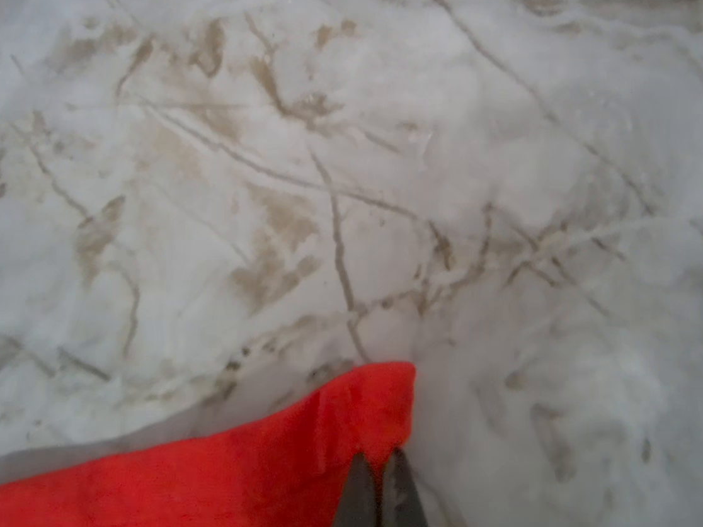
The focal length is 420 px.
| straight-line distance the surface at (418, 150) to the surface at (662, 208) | 6.2 cm |
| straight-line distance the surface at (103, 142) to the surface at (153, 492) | 8.9 cm |
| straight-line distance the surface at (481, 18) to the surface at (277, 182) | 7.2 cm |
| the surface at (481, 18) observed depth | 11.4 cm |
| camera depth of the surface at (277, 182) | 11.6 cm |
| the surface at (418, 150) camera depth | 11.1 cm |
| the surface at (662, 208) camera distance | 10.0 cm |
